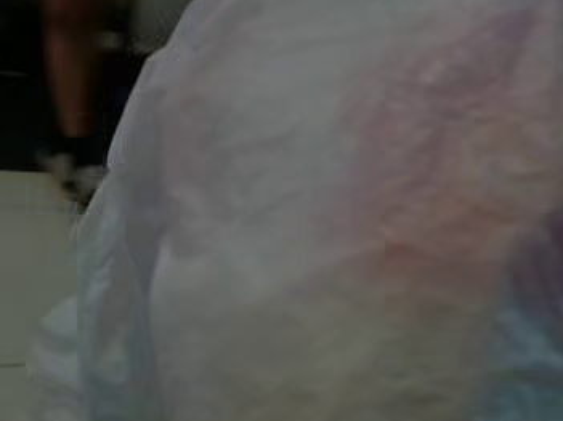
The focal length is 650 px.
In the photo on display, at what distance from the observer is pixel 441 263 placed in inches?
4.21

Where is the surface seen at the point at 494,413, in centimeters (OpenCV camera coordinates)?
(3.6, 3.4, 10.8)

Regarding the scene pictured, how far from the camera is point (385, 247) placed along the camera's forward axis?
10.8cm

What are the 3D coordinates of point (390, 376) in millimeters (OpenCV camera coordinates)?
(18, 28, 107)

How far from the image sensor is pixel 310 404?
109mm

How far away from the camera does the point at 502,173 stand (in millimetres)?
106

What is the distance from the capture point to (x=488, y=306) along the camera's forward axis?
4.20 inches

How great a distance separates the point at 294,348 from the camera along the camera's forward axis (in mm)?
112

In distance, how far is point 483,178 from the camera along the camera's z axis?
10.6 cm

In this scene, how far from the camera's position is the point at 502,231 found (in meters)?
0.106

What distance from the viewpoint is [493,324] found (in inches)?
4.21
